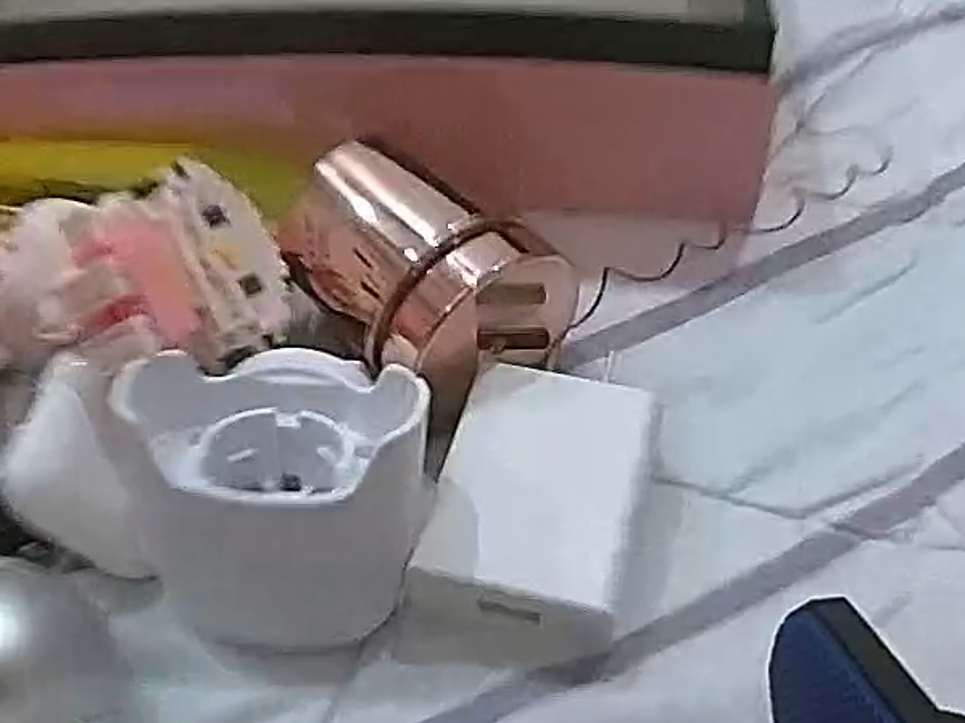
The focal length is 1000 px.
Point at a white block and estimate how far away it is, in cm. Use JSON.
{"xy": [545, 477], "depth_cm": 18.3}
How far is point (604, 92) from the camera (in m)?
0.220
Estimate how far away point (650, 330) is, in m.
0.225
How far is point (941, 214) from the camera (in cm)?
23.3
